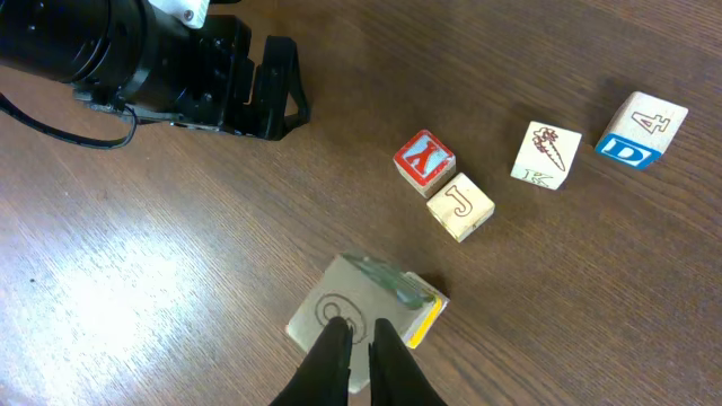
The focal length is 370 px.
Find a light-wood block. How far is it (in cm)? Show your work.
Position in the image: (459, 206)
Edges: (441, 188), (479, 226)
Apparent size = sqrt((479 - 441)^2 + (226 - 188)^2) = 54 px
Real size ≈ 3.3 cm
Distance from the camera = focal length * real size / apparent size = 370 * 3.3 / 54 = 22.6 cm
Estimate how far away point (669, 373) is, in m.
0.20
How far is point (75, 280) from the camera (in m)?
0.34
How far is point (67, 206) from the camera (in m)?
0.36
